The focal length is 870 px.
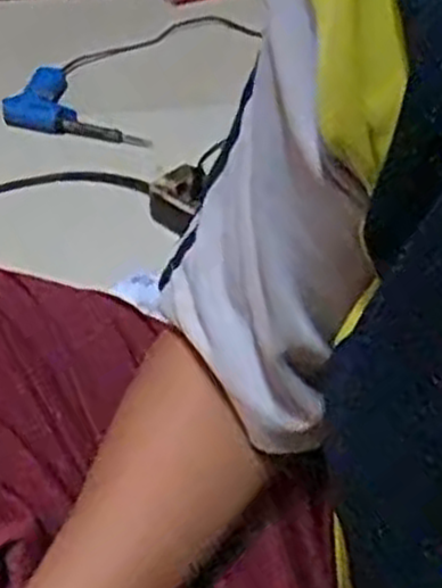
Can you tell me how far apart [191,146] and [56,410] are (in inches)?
21.80

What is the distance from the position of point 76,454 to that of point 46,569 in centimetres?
8.5

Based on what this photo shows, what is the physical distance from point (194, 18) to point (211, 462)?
87.6 cm

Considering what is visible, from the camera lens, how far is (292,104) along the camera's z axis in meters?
0.264

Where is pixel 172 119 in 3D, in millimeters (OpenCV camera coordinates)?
(-54, -194, 953)

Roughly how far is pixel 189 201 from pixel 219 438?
0.461 m

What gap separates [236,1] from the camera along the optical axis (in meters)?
1.165

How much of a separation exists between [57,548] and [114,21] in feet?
3.504

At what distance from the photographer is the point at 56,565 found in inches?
13.75

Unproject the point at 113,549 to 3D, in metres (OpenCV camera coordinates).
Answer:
(-0.043, 0.101, 0.349)

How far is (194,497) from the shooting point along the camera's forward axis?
0.365 metres

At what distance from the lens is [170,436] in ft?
1.228

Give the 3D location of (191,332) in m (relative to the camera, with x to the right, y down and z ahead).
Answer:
(-0.012, 0.016, 0.360)

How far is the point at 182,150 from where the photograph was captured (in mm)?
938

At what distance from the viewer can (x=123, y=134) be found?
3.063 ft

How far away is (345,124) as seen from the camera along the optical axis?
0.792ft

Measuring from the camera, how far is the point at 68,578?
342 millimetres
